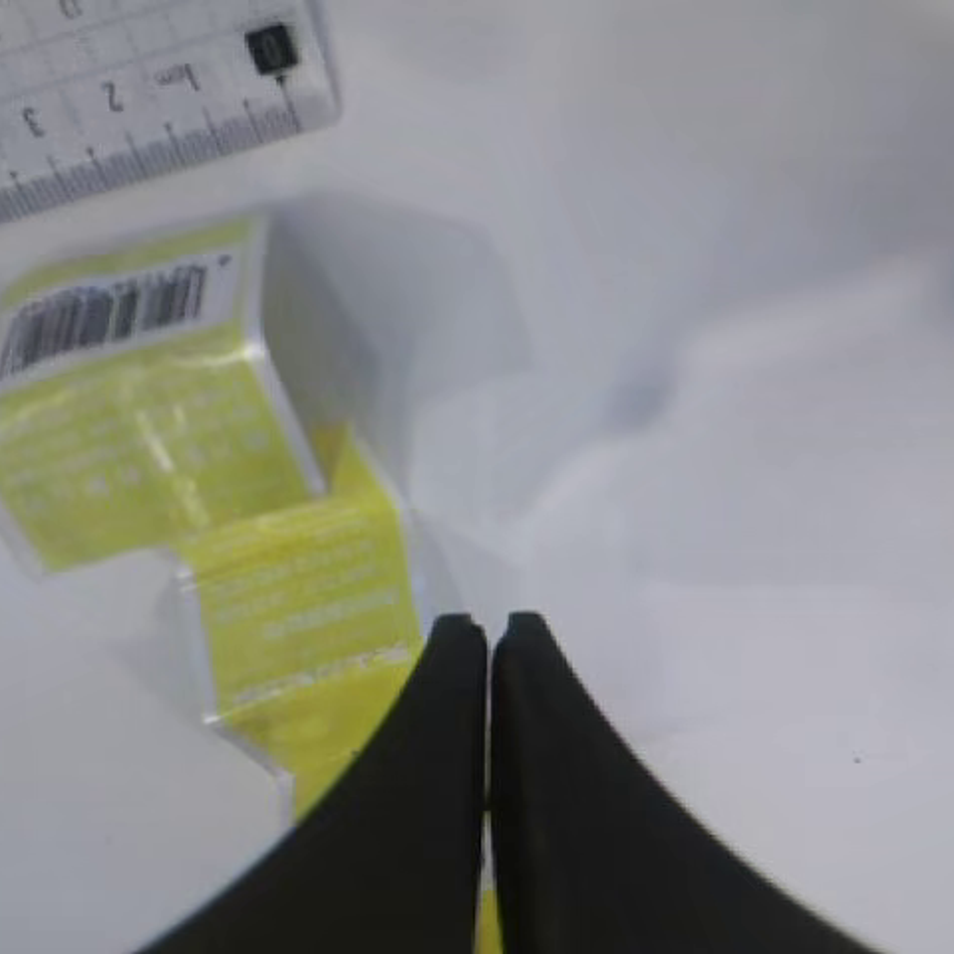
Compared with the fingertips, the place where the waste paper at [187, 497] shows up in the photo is higher.
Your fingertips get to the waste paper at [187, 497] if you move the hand 0.033 metres left, 0.021 metres up and 0.000 metres back.
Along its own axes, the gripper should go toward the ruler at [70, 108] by 0.049 metres left and 0.061 metres up.
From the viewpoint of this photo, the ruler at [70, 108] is 0.119 metres away.
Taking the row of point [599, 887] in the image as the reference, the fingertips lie above it.
